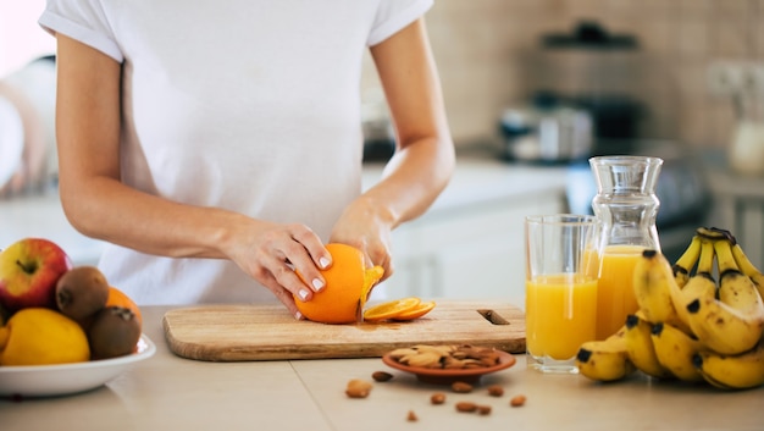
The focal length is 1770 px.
**Estimate the yellow banana at (696, 285)'s real width, not how big it looks in the image. Report lengths in m.**
~0.03 metres

**Tell me how far into the scene the yellow banana at (696, 285) sits, measured from the camera. Report lengths in m.**
~1.64 metres

**The glass of orange juice: how long? Report lengths in m.**
~0.15 metres

**width of the glass of orange juice? Report lengths in m.**
~0.07 metres

